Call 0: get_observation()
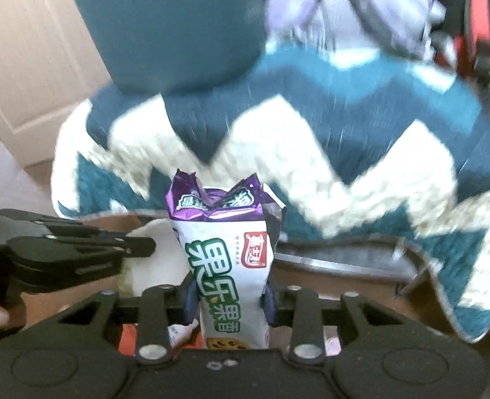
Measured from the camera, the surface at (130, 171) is 33 centimetres away.
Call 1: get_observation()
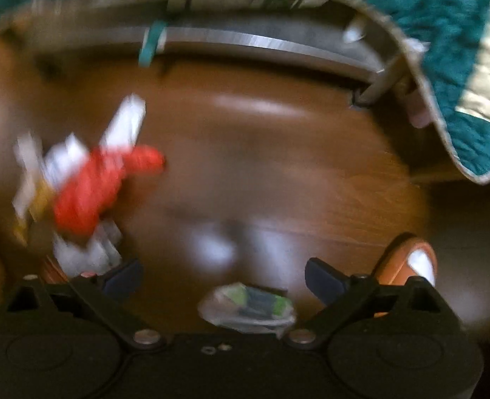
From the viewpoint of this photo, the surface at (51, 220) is 34 centimetres away.
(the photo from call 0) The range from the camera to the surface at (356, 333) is 6 centimetres.
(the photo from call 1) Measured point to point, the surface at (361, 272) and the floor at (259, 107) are 29 centimetres apart.
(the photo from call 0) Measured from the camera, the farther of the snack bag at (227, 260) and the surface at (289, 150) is the surface at (289, 150).
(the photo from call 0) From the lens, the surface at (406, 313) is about 43 centimetres away.
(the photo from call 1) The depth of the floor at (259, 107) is 37 centimetres.
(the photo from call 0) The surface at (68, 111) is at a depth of 74 centimetres.
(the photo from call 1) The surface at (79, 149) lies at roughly 32 centimetres from the camera.
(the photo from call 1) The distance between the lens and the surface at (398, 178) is 36 centimetres.
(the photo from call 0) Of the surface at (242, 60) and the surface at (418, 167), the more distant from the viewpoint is the surface at (242, 60).
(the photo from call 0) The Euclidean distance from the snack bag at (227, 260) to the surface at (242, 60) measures 26 centimetres.
